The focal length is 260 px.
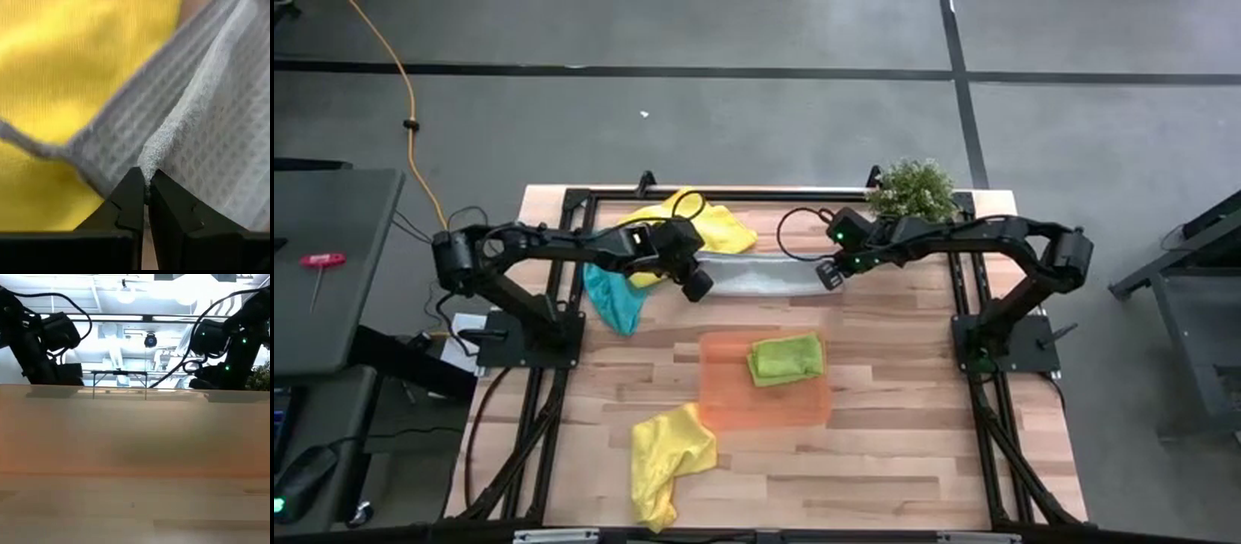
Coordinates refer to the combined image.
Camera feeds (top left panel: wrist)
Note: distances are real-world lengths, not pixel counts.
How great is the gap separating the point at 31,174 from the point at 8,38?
0.243 ft

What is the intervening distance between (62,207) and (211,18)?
13.2cm

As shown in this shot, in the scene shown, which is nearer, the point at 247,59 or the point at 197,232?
the point at 197,232

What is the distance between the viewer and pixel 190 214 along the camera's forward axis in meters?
0.066

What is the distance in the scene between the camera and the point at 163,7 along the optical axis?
15.8cm

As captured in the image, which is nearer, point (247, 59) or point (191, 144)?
point (191, 144)

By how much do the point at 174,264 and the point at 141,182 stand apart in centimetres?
2.8

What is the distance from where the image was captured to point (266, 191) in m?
0.136

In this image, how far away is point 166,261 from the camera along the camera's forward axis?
0.244ft

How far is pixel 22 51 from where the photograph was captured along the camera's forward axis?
5.18 inches

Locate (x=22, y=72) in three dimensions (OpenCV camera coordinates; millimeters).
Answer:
(-58, -32, 129)

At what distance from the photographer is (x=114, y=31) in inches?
5.91

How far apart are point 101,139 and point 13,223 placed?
0.060 metres

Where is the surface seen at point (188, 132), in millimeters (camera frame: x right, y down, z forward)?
(26, -1, 124)

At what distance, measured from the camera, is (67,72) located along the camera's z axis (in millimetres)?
137

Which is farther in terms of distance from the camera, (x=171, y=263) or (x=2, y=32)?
(x=2, y=32)

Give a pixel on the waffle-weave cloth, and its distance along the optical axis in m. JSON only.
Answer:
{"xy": [250, 95], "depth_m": 0.148}

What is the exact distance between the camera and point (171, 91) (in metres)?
0.135
